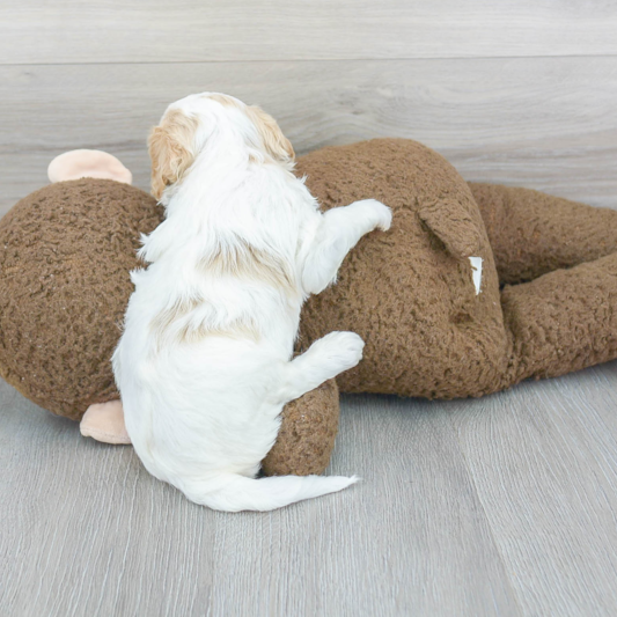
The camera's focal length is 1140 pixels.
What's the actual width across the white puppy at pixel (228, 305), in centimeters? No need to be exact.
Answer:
15 cm
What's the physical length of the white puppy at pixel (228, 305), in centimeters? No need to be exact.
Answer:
26 cm
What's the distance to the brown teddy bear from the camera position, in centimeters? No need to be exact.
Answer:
80 cm
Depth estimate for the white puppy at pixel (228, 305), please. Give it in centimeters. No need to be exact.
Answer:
72 cm
